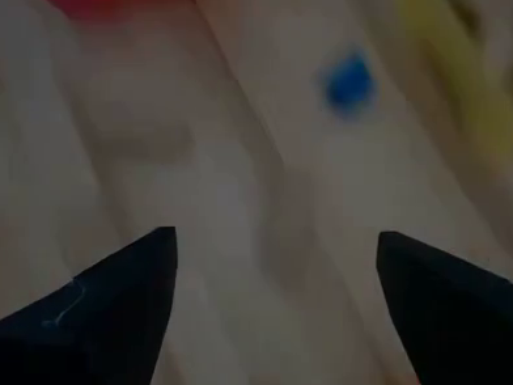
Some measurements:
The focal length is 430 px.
left shift needed to align gripper with the blue brick seen at (348, 80)? Return a boolean. Answer: False
